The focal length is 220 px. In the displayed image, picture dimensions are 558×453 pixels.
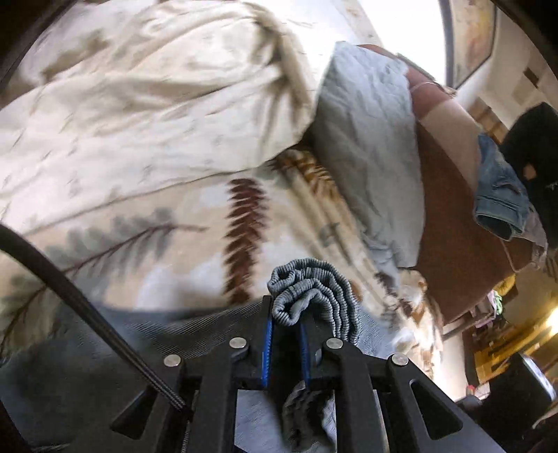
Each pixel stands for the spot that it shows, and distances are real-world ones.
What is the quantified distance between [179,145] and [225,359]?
0.221 m

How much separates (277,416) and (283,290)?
0.074m

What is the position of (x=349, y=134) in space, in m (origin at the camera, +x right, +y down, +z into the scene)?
(0.131, -0.213, 0.364)

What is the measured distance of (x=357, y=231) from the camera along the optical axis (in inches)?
15.17

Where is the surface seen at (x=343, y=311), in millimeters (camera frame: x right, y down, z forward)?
(36, 40, 118)

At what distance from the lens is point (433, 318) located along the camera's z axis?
0.443 metres

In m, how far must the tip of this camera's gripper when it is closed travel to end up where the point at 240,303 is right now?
0.060

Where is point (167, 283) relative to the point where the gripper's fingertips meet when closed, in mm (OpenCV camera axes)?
(-85, -6, 11)

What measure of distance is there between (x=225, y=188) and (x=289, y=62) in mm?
246

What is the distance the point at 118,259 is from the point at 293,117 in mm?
331

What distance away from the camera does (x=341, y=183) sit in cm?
39.4

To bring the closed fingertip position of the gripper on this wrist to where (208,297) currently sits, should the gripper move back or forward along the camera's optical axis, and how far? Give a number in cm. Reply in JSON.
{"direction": "forward", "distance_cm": 2.8}

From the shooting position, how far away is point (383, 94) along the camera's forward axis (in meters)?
0.401

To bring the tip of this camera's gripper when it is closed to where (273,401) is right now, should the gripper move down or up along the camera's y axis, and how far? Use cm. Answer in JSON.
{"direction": "down", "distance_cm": 5.1}

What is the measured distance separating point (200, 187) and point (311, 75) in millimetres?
278

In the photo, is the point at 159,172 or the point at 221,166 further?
the point at 221,166

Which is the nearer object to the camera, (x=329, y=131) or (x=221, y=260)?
(x=221, y=260)

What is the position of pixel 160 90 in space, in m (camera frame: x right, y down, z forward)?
(-0.141, -0.177, 0.169)

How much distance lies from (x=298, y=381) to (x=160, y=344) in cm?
8.1

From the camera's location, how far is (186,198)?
0.650ft

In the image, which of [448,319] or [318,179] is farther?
[448,319]

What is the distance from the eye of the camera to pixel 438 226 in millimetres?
504

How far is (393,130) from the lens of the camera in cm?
43.0

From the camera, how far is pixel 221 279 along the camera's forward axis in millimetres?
177

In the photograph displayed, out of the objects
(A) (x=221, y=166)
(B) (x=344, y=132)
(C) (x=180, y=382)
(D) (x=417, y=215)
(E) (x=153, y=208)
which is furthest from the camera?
(D) (x=417, y=215)

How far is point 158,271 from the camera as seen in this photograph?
14.1 centimetres

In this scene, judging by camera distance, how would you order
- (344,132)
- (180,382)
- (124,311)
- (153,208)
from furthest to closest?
(344,132) → (153,208) → (124,311) → (180,382)
